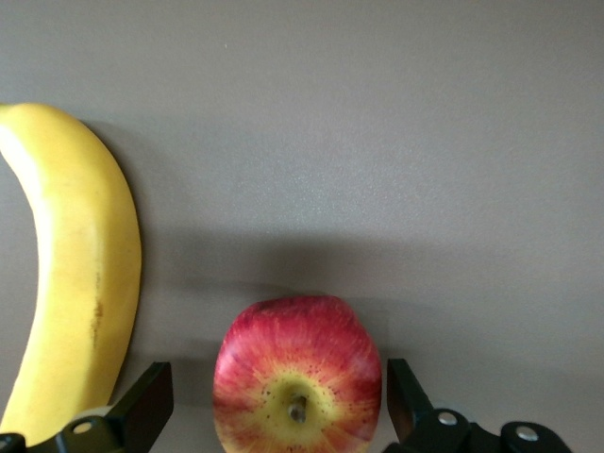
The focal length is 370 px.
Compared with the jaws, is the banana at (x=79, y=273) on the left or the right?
Looks like left.
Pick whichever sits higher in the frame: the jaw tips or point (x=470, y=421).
The jaw tips are higher in the frame.
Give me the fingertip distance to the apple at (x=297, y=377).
Close to 0.042 m.
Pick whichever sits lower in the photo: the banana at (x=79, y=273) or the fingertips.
In the photo, the fingertips appear lower than the banana at (x=79, y=273).
